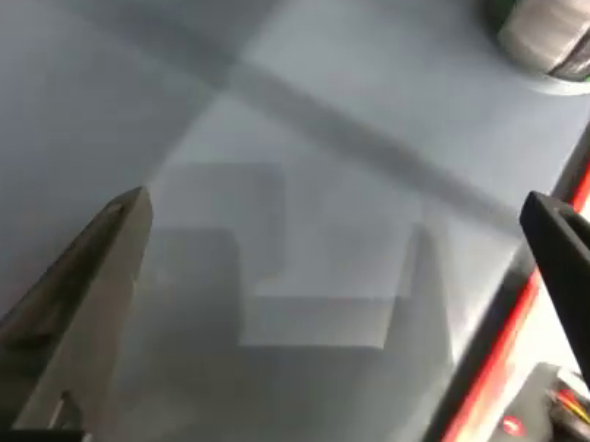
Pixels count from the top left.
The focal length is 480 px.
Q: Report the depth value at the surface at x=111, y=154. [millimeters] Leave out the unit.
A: 205
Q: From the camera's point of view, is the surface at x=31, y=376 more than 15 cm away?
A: no
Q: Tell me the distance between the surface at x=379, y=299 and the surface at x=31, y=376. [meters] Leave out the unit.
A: 0.125
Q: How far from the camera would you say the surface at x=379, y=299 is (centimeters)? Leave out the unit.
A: 17.6
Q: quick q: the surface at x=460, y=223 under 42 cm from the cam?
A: yes
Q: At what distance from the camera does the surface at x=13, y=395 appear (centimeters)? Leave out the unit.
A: 6.9
